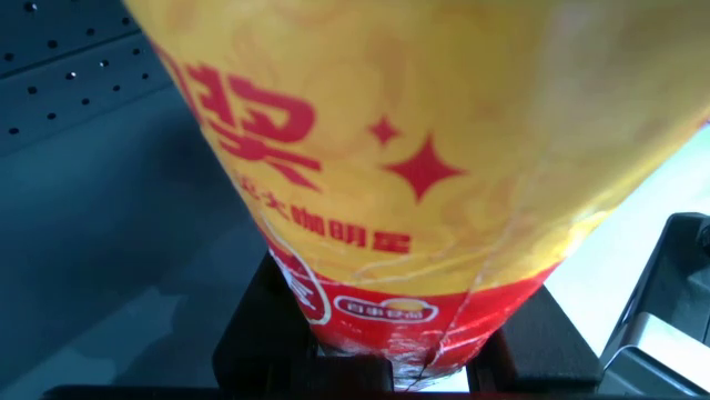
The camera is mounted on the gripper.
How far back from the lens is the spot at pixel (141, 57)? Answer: Its depth is about 29.7 cm.
